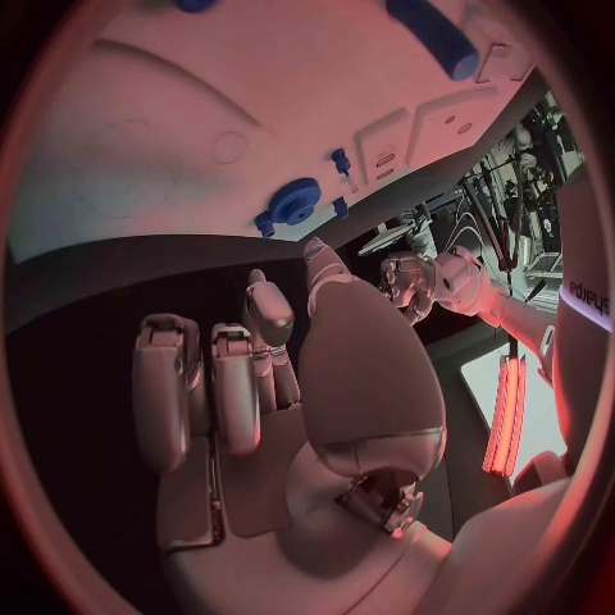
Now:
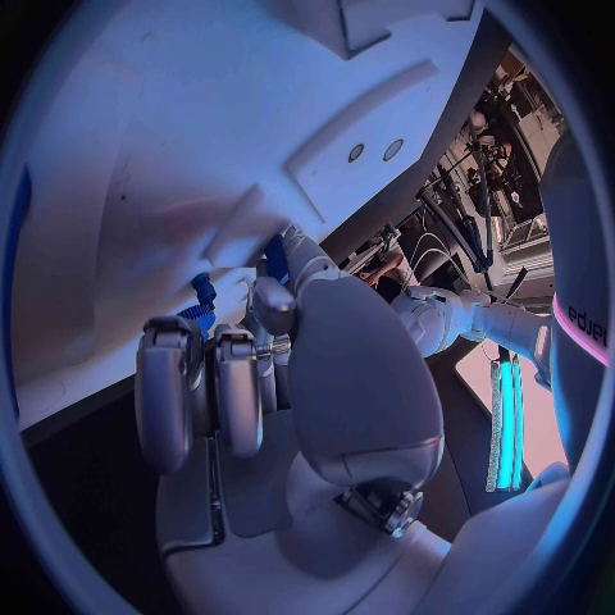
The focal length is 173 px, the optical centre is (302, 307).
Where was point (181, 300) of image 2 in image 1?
[316, 164]
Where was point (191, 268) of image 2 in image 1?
[344, 139]
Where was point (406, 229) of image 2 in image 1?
[437, 219]
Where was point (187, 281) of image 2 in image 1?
[334, 148]
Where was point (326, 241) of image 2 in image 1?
[393, 185]
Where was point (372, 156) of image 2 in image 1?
[452, 128]
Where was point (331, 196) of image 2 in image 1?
[423, 142]
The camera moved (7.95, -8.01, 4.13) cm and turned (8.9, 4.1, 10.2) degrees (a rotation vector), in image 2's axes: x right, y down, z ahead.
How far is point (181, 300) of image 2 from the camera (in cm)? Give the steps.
Same point in image 1: (316, 164)
Lens distortion: too large to triangulate
Depth ≈ 11.5 cm
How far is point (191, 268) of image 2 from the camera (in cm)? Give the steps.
Same point in image 1: (344, 139)
Lens distortion: too large to triangulate
Depth ≈ 9.7 cm
